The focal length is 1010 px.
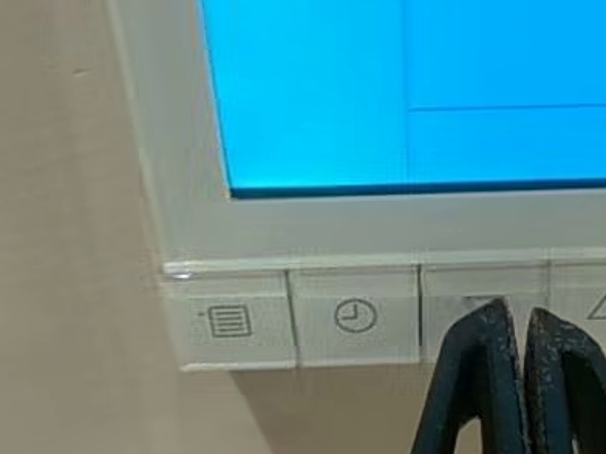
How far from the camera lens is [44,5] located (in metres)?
0.134

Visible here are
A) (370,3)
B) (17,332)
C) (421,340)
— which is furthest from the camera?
(17,332)

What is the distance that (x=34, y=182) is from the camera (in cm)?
14.6

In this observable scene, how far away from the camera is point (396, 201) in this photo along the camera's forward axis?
0.122 m

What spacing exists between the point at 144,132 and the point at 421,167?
32mm

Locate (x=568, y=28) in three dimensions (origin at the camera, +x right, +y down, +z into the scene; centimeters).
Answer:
(2.9, -2.1, 11.0)

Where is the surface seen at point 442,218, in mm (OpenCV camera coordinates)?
(17, -1, 122)

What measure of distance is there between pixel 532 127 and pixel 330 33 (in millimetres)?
25

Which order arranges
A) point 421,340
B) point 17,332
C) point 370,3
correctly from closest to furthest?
point 370,3 → point 421,340 → point 17,332

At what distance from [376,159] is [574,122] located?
0.023 metres

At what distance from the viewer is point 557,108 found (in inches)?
4.51

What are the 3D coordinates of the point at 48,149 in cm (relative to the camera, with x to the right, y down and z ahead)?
(-3.3, -1.0, 14.3)

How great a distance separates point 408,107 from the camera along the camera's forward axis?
4.56 inches

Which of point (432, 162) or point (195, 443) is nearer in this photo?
point (432, 162)

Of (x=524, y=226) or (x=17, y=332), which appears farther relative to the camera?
(x=17, y=332)

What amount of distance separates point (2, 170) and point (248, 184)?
0.136 ft

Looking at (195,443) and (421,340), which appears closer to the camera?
(421,340)

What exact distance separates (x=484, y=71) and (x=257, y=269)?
0.037m

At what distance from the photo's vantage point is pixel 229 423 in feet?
0.540

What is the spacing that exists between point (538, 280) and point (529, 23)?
3.3 centimetres

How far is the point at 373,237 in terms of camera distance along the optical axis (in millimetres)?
125

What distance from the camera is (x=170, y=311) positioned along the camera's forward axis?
0.429 feet

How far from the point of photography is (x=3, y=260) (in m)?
0.152
